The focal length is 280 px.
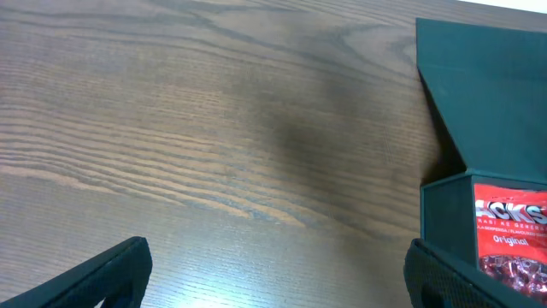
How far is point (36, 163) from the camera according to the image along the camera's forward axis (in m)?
0.319

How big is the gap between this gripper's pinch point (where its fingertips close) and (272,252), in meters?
0.216

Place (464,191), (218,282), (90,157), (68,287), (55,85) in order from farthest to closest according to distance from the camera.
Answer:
(55,85), (90,157), (218,282), (464,191), (68,287)

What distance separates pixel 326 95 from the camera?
35.3cm

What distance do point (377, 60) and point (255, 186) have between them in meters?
0.232

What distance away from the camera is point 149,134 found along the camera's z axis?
1.090ft

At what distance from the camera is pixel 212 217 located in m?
0.308

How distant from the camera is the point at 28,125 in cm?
33.1

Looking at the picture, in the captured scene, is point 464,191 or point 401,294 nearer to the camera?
point 464,191

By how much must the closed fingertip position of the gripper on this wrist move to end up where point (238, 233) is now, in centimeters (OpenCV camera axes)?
(-4.0, 5.2, 20.9)

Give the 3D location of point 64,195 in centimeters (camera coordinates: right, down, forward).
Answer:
(-23.8, 4.6, 31.0)

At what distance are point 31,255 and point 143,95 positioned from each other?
0.211 meters

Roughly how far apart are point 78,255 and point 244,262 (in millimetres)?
178

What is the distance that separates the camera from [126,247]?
8.3cm

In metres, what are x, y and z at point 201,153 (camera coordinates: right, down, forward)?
(-0.088, -0.001, 0.328)

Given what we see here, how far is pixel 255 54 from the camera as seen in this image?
367 millimetres

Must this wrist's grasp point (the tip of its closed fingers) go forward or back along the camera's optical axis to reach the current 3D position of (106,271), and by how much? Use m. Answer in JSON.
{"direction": "back", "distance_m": 0.023}

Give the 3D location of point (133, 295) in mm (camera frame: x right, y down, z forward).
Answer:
(-44, 44, 86)

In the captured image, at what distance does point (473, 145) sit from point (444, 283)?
9.62 inches

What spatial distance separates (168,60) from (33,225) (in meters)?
0.244

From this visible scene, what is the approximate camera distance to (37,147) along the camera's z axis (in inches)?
12.76

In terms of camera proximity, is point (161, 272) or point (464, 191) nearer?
point (464, 191)

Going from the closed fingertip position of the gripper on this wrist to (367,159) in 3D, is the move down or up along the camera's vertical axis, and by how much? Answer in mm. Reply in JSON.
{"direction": "up", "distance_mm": 28}

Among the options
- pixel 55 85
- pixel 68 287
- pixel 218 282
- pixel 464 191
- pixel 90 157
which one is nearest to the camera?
pixel 68 287

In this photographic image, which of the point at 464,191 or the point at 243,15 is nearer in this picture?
the point at 464,191

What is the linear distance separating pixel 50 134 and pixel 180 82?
165mm

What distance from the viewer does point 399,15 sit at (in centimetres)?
39.2
